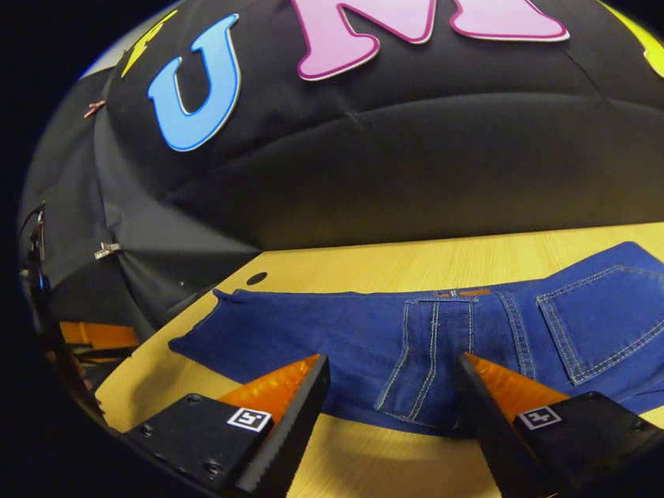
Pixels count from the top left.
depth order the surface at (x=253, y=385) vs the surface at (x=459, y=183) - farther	The surface at (x=459, y=183)
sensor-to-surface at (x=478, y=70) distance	18.2 centimeters
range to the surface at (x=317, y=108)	30.3 centimeters
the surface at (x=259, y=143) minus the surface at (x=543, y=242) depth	11.3 centimeters
